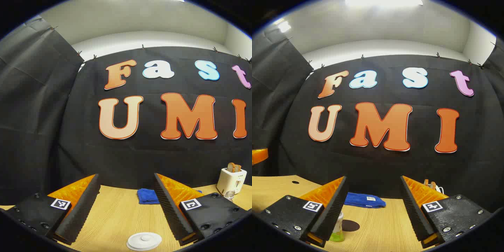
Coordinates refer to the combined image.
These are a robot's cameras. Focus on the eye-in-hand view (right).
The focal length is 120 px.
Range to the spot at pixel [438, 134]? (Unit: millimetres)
~567 mm
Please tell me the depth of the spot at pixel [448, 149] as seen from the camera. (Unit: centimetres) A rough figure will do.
~52 cm
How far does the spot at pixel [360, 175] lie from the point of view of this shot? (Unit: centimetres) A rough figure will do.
~59 cm
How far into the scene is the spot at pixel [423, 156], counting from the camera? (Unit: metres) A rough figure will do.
~0.54 m
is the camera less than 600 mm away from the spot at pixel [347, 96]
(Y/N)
N
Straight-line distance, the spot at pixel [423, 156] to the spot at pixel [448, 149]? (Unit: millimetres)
~158 mm
